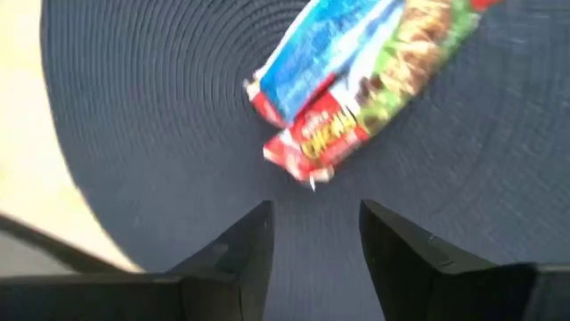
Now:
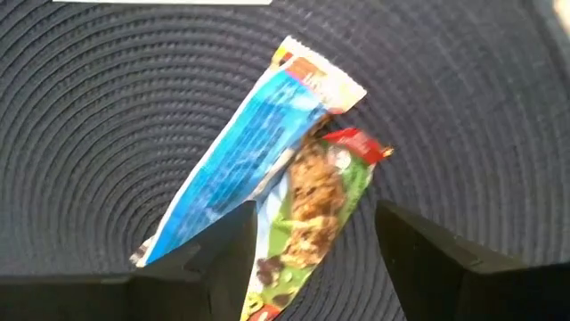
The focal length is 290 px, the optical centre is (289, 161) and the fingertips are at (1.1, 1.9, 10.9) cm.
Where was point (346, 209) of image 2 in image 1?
[453, 40]
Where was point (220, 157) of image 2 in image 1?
out of view
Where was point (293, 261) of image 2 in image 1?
[392, 84]
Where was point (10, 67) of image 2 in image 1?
out of view
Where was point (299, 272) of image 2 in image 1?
[394, 97]
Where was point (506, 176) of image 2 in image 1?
out of view
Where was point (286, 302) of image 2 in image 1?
[376, 127]
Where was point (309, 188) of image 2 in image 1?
[423, 11]
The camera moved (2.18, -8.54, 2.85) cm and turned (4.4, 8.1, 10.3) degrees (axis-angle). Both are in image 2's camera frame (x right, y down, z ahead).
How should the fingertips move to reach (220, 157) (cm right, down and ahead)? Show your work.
In image 1: out of view, so can't triangulate
Estimated depth ≈ 11.3 cm
Right of the camera = (x - centre x) × depth / focal length = (220 - 289) × 11.3 / 290 = -2.7 cm
Down from the camera = (y - centre y) × depth / focal length = (157 - 161) × 11.3 / 290 = -0.2 cm
Offset = (right, down, depth) - fingertips = (-2.7, -0.2, 11.3) - (1.1, 1.9, 10.9) = (-3.8, -2.1, 0.4) cm
Between the fingers? maybe
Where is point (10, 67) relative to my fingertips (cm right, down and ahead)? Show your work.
In image 1: out of view, so can't triangulate
Estimated depth ≈ 13.9 cm
Right of the camera ≈ -13.6 cm
Down from the camera ≈ -4.6 cm
Offset = (right, down, depth) - fingertips = (-13.6, -4.6, 13.9) - (1.1, 1.9, 10.9) = (-14.7, -6.5, 3.0) cm
Between the fingers? no
